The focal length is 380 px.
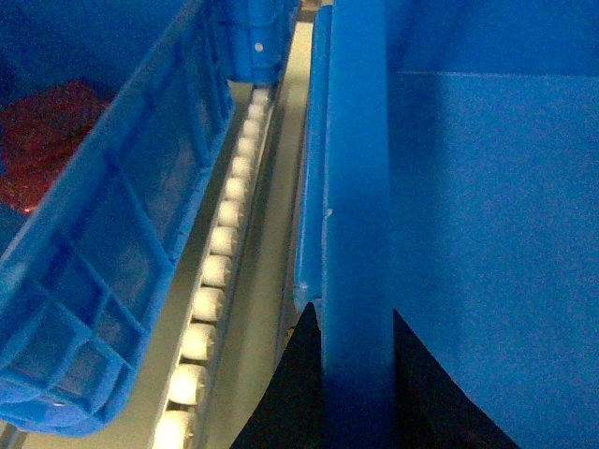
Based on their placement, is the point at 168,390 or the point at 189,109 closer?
the point at 168,390

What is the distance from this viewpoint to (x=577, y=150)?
0.275m

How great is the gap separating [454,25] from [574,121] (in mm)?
118

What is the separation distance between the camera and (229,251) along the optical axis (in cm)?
38.6

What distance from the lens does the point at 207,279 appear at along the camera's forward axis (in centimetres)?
36.8

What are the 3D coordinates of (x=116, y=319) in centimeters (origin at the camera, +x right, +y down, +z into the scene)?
(-13.8, 6.3, 27.1)

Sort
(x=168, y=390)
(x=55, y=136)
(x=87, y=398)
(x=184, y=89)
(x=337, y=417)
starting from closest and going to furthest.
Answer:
(x=337, y=417) → (x=87, y=398) → (x=168, y=390) → (x=184, y=89) → (x=55, y=136)

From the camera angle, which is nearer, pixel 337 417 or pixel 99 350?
pixel 337 417

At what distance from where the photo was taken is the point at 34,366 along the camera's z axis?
196mm

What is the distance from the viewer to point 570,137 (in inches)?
10.93

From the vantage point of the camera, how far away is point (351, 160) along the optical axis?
85 mm

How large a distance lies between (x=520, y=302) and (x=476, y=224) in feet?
0.181

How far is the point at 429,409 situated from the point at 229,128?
0.497 metres

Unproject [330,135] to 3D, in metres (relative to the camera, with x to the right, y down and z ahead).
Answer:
(0.005, -0.023, 0.088)

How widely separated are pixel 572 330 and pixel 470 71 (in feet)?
0.642

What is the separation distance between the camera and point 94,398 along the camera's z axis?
255 millimetres

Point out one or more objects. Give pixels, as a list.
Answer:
- blue box (111,235)

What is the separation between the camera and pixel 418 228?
251mm
